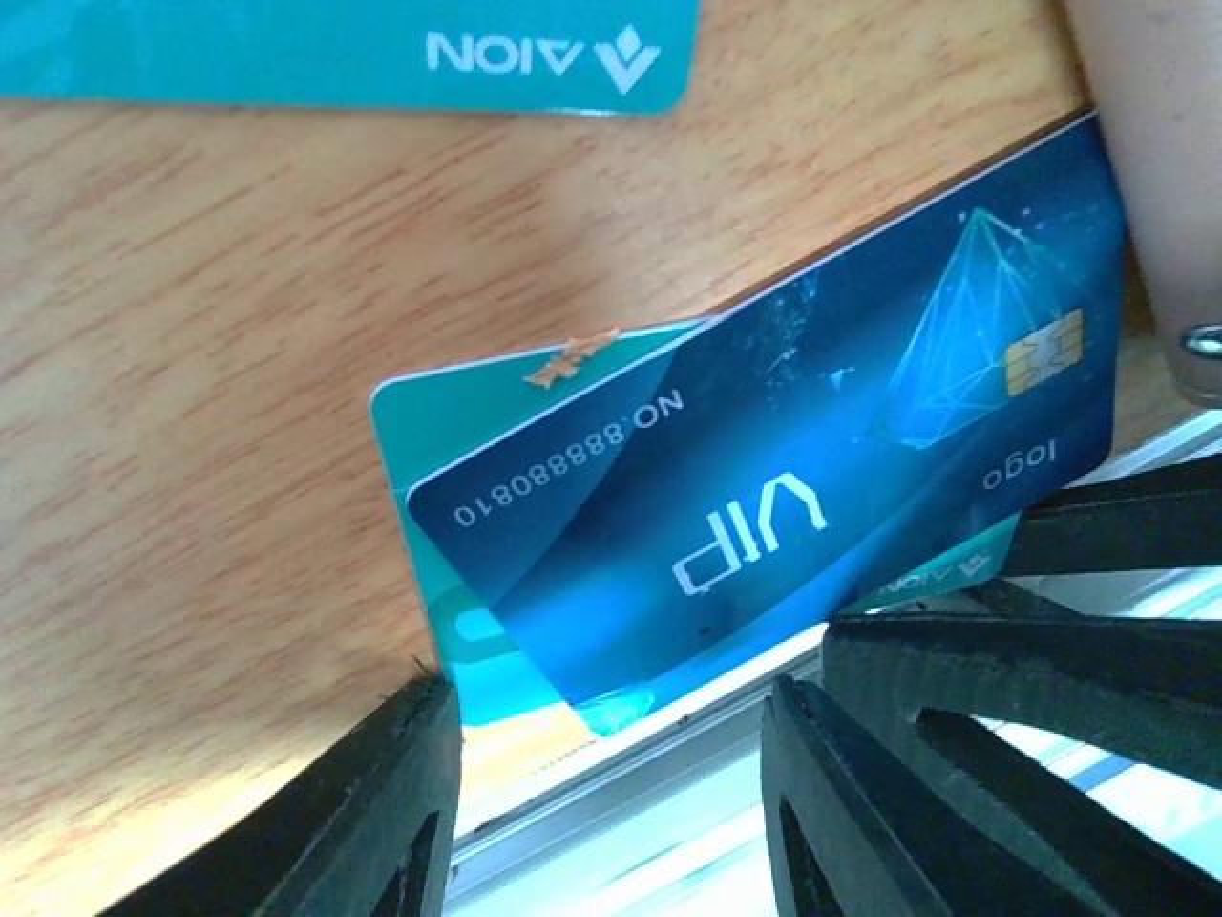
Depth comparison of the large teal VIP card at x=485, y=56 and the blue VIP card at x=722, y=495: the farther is the blue VIP card.
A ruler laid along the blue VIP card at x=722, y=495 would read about 3.4 inches.
